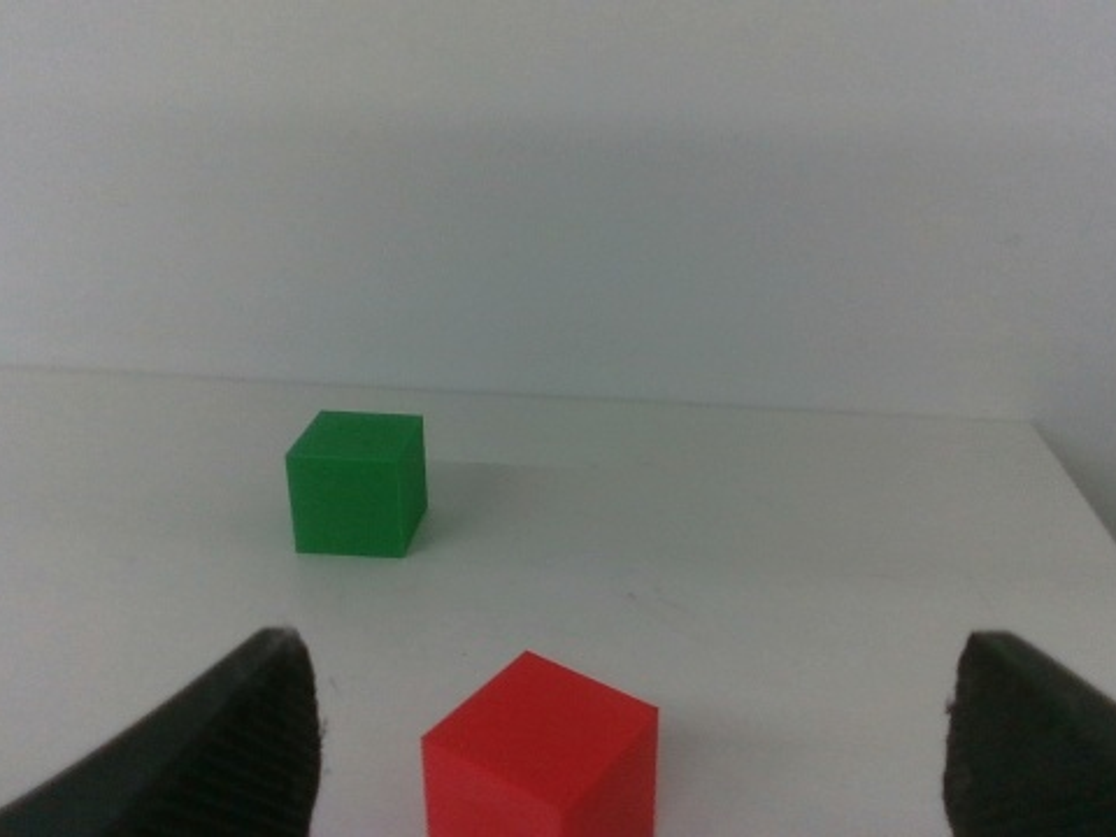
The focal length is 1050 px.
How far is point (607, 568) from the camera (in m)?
0.47
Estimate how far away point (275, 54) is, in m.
0.60
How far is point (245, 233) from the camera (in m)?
0.64
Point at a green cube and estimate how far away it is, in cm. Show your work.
Pixel: (354, 484)
Edges: (356, 412), (356, 554)
Apparent size = 554 - 412 = 142 px
Actual size: about 6.6 cm
Distance from the camera = focal length * actual size / apparent size = 1050 * 6.6 / 142 = 48.8 cm
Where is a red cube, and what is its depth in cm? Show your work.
Pixel: (540, 749)
Edges: (421, 744), (656, 744)
Apparent size = 656 - 421 = 235 px
Actual size: about 6.6 cm
Distance from the camera = focal length * actual size / apparent size = 1050 * 6.6 / 235 = 29.5 cm
